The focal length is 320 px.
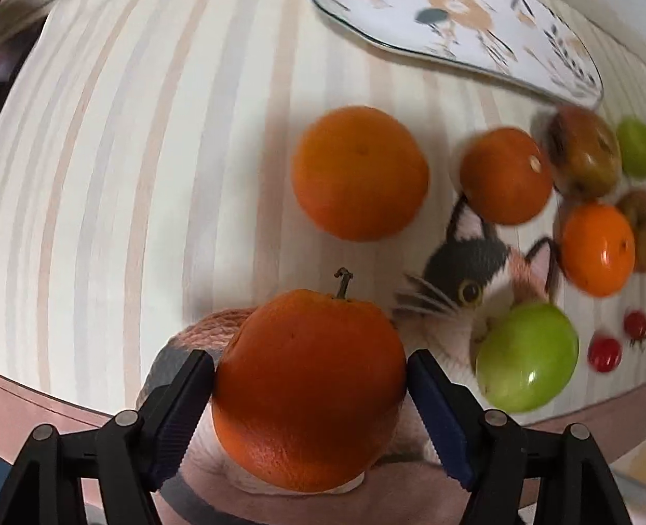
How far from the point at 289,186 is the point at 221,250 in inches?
2.11

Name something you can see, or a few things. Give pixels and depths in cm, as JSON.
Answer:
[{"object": "oval plate", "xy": [453, 14], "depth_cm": 20.3}, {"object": "stemmed orange", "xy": [308, 390], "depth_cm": 8.6}, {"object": "cat mat", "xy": [457, 279], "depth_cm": 17.9}]

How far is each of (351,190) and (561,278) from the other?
0.561 feet

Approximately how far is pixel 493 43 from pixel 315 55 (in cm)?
16.1

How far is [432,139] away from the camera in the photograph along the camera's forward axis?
7.51 inches

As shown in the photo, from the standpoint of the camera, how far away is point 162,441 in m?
0.064

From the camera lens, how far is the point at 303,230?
17.9 cm

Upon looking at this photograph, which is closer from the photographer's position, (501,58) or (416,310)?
(416,310)

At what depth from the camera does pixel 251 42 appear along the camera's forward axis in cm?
19.5

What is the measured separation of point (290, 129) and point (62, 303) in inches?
7.68

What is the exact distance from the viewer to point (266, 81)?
0.190 m

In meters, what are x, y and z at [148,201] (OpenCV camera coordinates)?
(-0.109, -0.039, 0.176)

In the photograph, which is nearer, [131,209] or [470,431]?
[470,431]

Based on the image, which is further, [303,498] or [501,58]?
[501,58]

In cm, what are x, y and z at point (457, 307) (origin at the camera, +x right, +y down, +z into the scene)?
(8.0, 2.7, 17.7)

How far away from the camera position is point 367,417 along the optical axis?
0.288 feet

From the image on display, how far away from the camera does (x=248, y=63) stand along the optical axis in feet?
0.630

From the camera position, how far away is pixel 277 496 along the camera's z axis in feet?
0.513
